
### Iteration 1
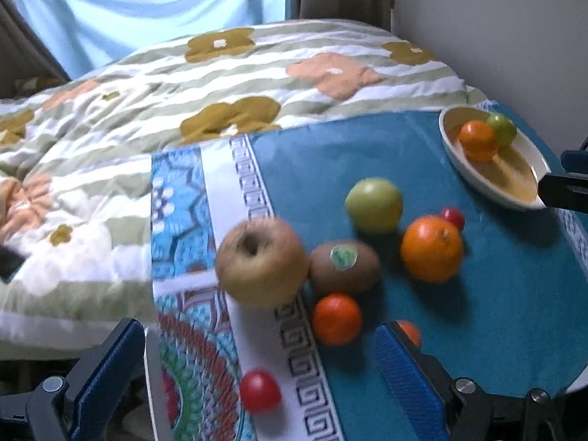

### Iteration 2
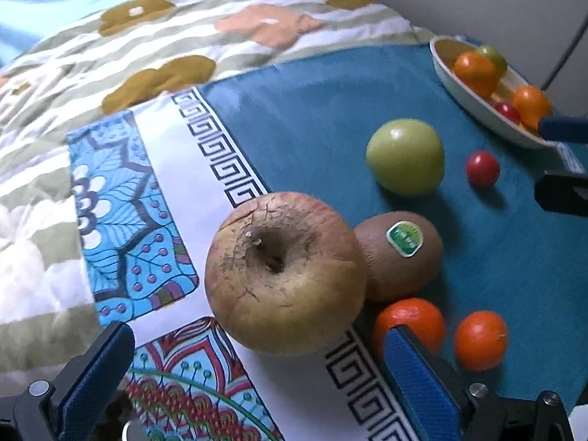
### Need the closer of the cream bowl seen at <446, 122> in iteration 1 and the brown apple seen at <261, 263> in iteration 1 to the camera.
the brown apple

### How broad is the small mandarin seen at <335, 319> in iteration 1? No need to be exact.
about 4 cm

